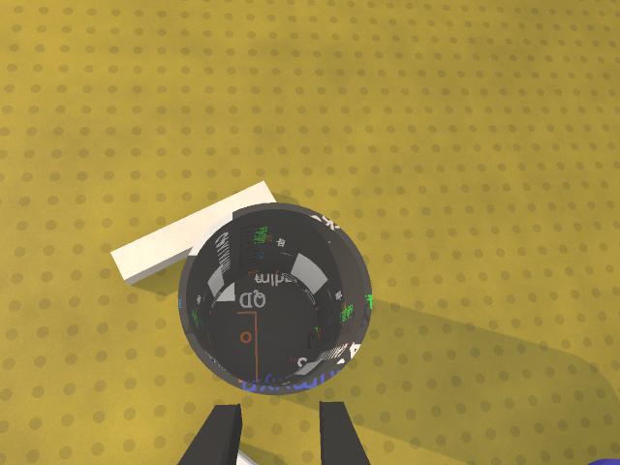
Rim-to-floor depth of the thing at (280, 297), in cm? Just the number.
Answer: 8.7
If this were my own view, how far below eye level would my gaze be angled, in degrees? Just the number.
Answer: 70
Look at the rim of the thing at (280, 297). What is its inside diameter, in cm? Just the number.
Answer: 5.9
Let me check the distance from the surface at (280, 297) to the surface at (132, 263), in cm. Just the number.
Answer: 7.5
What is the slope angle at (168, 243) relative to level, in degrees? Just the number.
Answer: 0
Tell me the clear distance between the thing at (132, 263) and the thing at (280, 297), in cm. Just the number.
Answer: 2.1
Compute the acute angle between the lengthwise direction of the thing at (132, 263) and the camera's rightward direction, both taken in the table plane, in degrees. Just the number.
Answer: 30
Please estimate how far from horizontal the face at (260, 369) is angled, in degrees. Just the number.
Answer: 0
